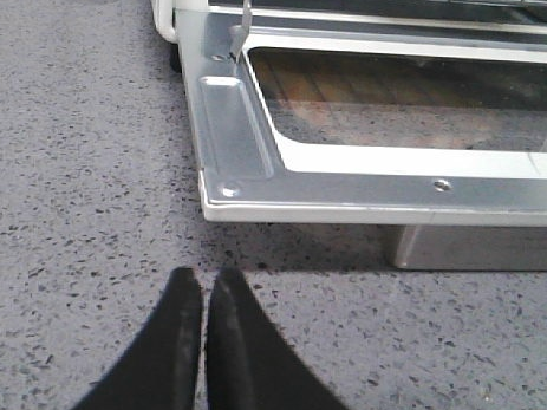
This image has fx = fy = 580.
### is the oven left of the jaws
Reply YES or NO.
NO

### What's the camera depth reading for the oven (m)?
0.317 m

